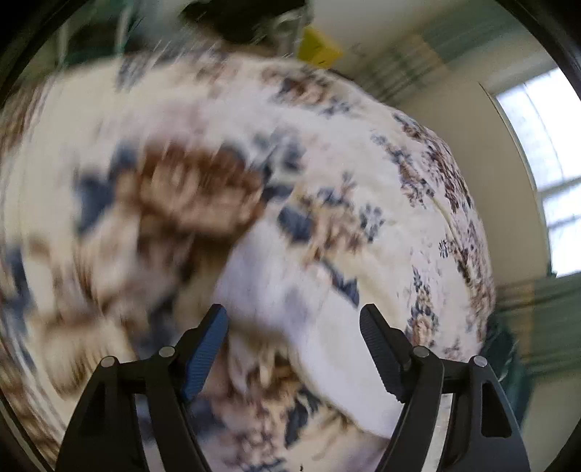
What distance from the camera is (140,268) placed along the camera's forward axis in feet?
0.453

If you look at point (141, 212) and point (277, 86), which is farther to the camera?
point (277, 86)

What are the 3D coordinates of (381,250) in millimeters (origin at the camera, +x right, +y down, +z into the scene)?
(132, 7, 306)

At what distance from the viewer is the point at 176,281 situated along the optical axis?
15.3 cm

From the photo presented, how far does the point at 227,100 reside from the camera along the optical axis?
0.738 ft

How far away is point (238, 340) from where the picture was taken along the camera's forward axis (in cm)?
16.8

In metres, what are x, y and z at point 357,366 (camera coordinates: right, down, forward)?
(0.080, 0.146, 0.233)

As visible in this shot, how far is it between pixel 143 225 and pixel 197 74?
22.1 cm

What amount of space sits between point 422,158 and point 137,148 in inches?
28.01

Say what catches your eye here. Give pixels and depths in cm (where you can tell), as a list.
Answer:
- floral bedcover (181,174): 17.3 cm
- window (545,163)
- garment (309,326): 20.8 cm

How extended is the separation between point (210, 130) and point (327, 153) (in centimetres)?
16.3

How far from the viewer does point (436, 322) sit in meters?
0.385

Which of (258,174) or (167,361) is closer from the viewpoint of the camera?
(167,361)

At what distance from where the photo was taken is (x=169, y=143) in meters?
0.172

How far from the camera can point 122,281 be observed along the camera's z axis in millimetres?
128

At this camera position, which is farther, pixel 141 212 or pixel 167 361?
pixel 141 212

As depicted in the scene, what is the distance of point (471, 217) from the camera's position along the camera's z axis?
83.2 cm

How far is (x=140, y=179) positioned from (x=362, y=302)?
27.3 cm
